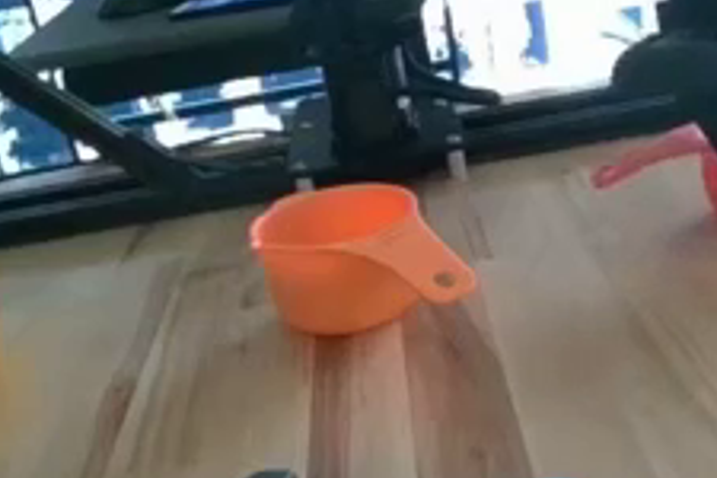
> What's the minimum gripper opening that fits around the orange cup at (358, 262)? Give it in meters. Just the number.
0.083
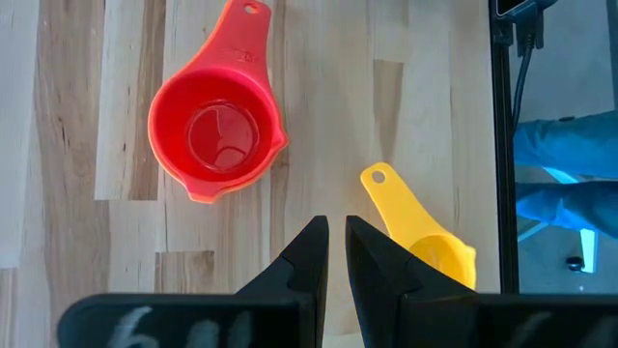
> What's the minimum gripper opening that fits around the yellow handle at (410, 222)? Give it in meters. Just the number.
0.032
